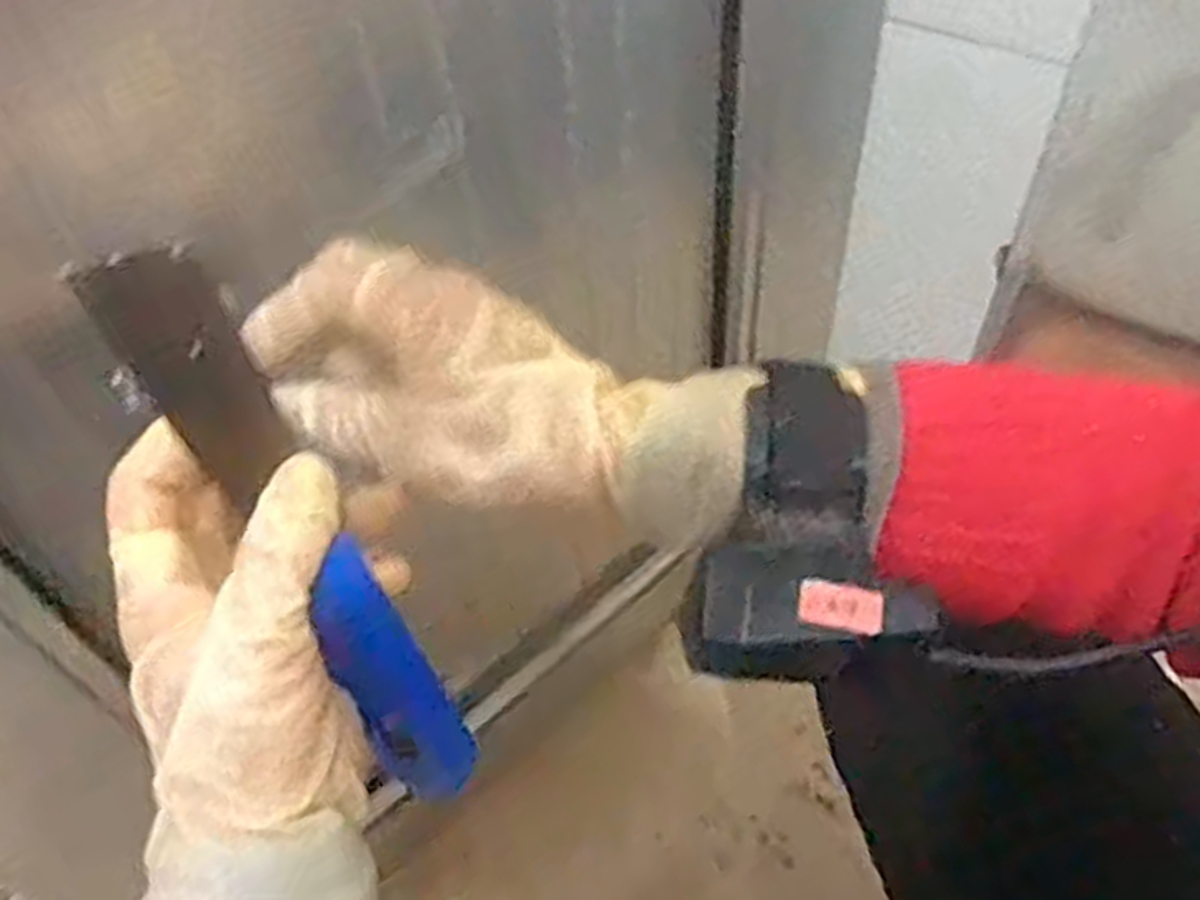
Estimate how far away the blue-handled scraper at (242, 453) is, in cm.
31.9
